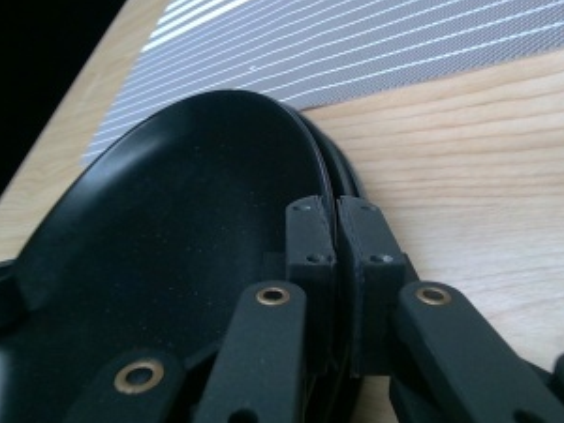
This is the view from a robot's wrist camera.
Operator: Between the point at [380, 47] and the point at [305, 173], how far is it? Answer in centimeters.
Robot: approx 11.1 cm
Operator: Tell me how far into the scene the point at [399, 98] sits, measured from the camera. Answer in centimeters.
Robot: Approximately 19.0 cm.
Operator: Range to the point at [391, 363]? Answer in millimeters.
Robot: 77 mm, roughly.
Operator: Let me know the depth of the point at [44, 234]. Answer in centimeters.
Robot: 23.9 cm from the camera.
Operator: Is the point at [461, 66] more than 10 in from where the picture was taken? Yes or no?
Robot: no
